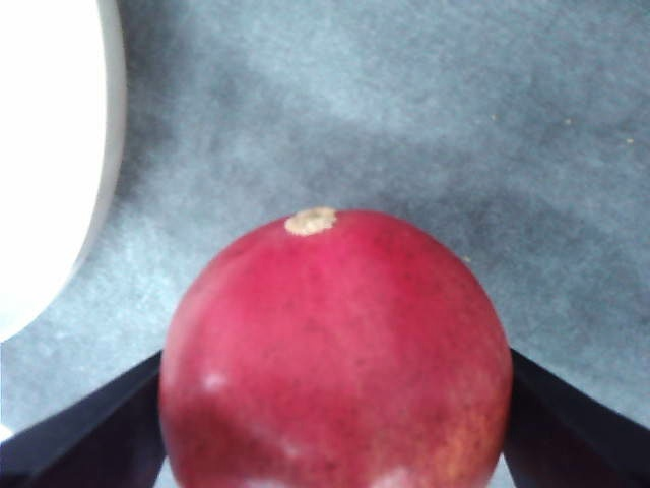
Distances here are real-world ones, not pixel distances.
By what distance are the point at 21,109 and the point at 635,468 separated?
189 millimetres

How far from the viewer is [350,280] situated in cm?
8.2

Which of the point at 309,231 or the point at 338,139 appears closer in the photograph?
the point at 309,231

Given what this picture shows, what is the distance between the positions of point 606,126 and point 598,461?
0.08m

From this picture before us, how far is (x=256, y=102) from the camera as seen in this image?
13.7 cm

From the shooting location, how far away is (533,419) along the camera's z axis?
8.5cm

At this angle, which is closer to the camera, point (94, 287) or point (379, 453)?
point (379, 453)

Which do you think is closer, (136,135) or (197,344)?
(197,344)

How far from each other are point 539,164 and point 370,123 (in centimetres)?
4.7

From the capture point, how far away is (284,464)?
70 millimetres

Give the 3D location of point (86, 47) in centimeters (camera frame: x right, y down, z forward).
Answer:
(-7.6, -6.0, 14.1)

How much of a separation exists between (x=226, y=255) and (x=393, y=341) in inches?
1.65

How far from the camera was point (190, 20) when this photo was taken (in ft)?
0.45

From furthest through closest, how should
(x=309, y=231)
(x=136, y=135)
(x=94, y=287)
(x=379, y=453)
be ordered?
(x=94, y=287), (x=136, y=135), (x=309, y=231), (x=379, y=453)

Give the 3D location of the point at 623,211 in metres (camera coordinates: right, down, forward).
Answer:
(0.074, -0.008, 0.119)

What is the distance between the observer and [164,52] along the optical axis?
141mm

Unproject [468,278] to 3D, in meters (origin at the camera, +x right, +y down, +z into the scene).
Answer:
(0.027, 0.007, 0.093)

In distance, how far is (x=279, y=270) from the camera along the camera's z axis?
8.5cm

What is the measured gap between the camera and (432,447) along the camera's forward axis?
0.07 meters

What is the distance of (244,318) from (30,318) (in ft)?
0.33

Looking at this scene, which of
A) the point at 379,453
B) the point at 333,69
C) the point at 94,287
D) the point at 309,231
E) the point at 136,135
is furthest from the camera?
the point at 94,287

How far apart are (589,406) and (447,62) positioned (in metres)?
0.09

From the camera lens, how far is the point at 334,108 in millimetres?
132
